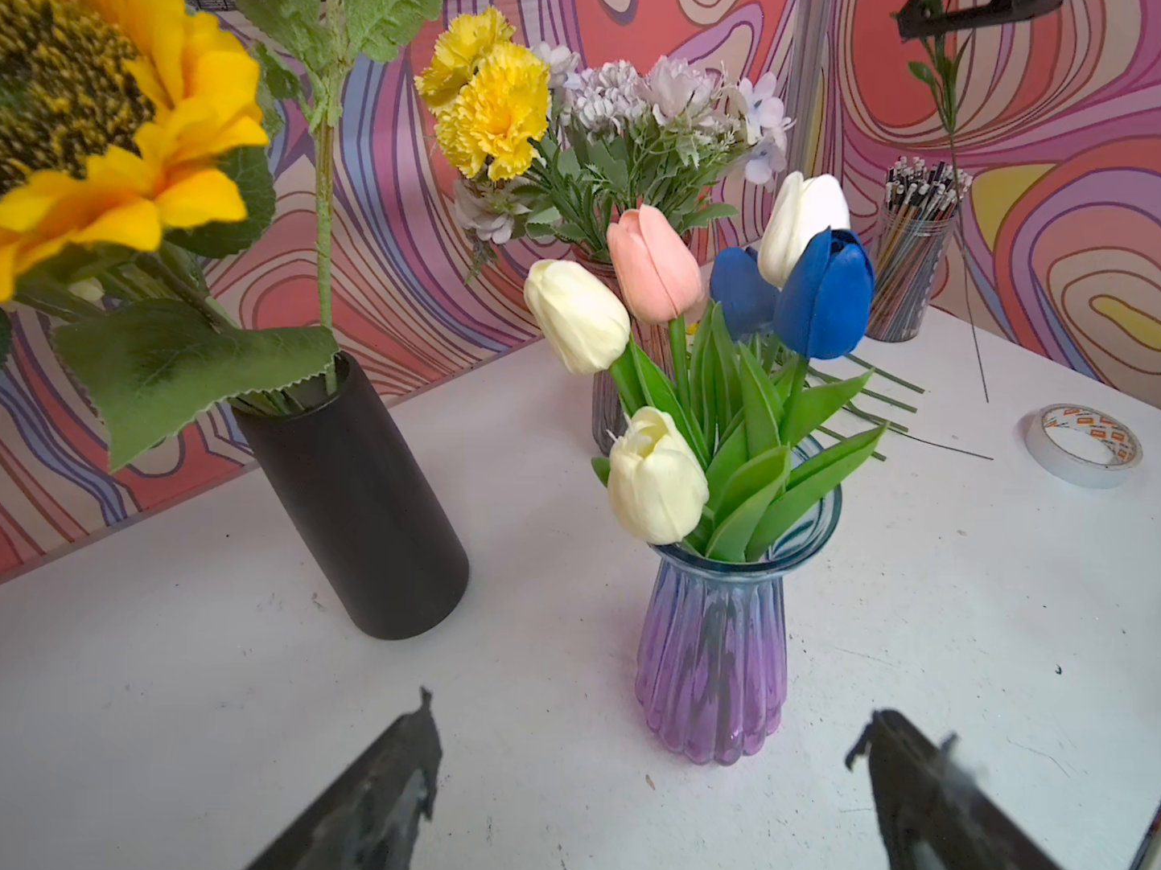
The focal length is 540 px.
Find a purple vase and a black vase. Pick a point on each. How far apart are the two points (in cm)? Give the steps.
Purple vase: at (714, 631), depth ≈ 27.8 cm
Black vase: at (333, 453), depth ≈ 32.2 cm
Offset in the image plane ≈ 23.8 cm
Depth offset = 32.2 - 27.8 = 4.4 cm
Distance = √(offset in the image plane² + depth offset²) = √(23.8² + 4.4²) = 24.2 cm
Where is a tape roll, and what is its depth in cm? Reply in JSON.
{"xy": [1084, 443], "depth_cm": 53.9}
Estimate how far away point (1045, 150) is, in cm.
62.7
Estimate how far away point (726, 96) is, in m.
0.40
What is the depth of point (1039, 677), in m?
0.40
